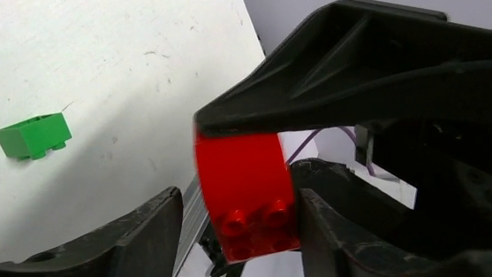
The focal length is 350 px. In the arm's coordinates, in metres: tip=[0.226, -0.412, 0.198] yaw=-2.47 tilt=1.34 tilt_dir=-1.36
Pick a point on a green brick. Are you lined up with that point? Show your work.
Green brick: pixel (28, 139)
Spot straight below the gripper: (7, 201)
Offset right in the image ≈ -0.007 m, after correcting for the viewing angle (in raw pixels, the point is right of the landing spot)
Offset up in the image ≈ 0.039 m
Image right, in the arm's axes = (cos(yaw), sin(yaw)) = (cos(-2.47), sin(-2.47)) = (-0.783, -0.622)
Image up, in the arm's axes = (-sin(yaw), cos(yaw)) = (0.622, -0.783)
Move = offset right × image right + offset up × image up = -0.007 × (-0.783, -0.622) + 0.039 × (0.622, -0.783) = (0.030, -0.026) m
Goal = tip + move = (0.226, -0.412) + (0.030, -0.026) = (0.256, -0.438) m
Distance to move = √(0.030² + (-0.026)²) = 0.040 m
Lined up (within 0.02 m)? 0.040 ≥ 0.02, so no
